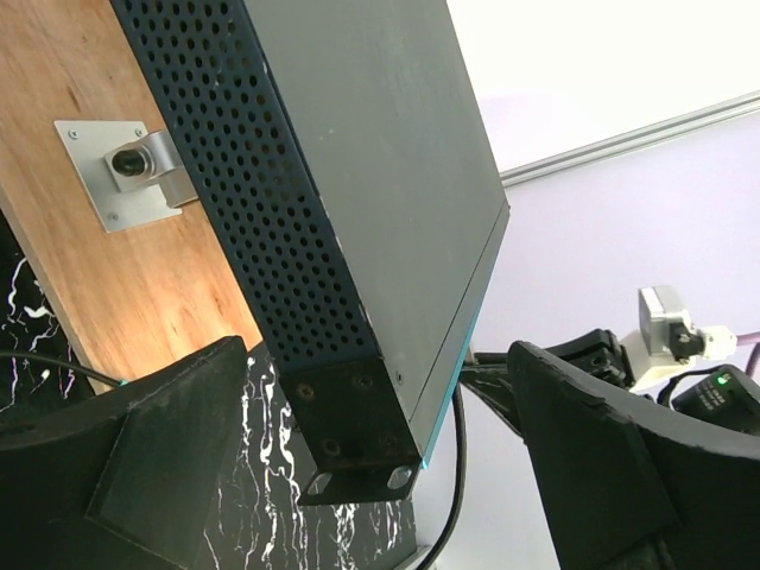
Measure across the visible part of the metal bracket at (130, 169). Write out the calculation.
True size: about 10.0 cm
Endpoints: (108, 122), (155, 220)
Size in the image = sqrt((155 - 108)^2 + (220 - 122)^2) = 109 px
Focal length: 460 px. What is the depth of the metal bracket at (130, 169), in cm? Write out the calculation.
Depth = focal length * true size / size in the image = 460 * 10.0 / 109 = 42.2 cm
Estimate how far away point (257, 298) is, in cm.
15.9
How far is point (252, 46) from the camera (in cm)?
12.9
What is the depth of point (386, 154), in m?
0.201
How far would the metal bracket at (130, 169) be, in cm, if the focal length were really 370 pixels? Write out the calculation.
Depth = focal length * true size / size in the image = 370 * 10.0 / 109 = 33.9 cm
